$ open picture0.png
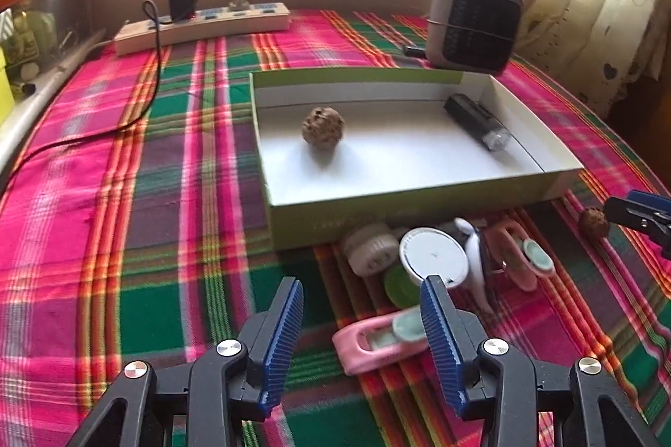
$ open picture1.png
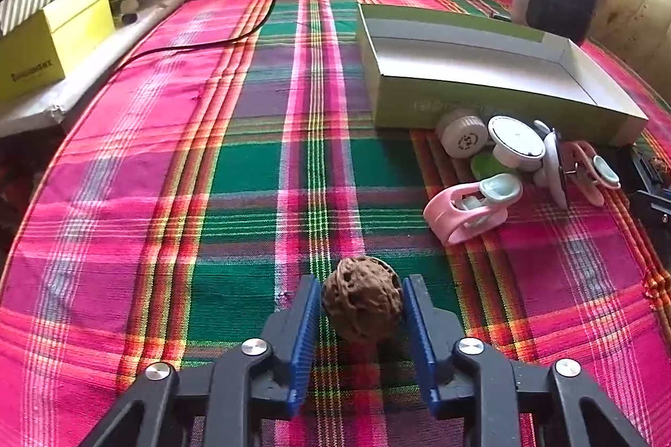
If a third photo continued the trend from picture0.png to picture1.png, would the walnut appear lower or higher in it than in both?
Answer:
lower
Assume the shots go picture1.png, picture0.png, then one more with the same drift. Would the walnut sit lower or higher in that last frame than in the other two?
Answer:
higher
